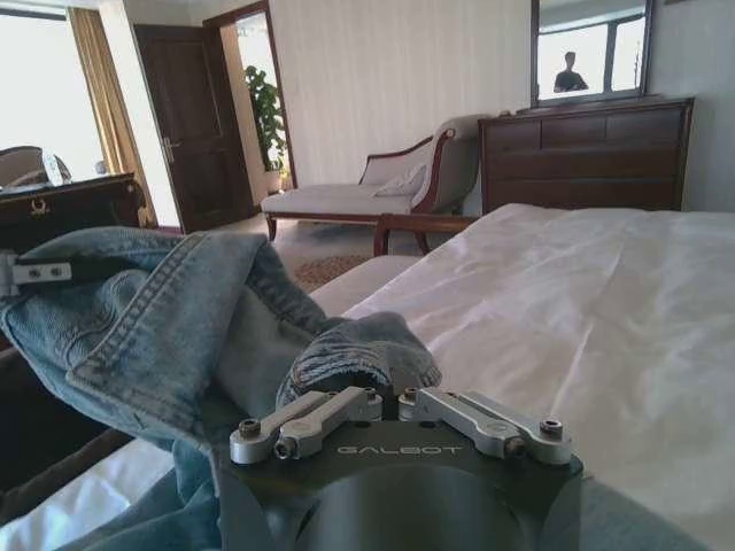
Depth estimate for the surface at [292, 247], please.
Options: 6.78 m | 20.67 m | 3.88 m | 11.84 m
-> 3.88 m
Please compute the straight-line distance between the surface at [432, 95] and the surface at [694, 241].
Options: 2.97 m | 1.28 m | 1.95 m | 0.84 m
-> 2.97 m
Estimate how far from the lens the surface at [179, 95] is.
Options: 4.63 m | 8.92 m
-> 4.63 m
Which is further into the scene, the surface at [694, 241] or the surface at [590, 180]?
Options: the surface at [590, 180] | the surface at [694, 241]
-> the surface at [590, 180]
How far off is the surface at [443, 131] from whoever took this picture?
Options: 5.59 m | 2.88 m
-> 2.88 m
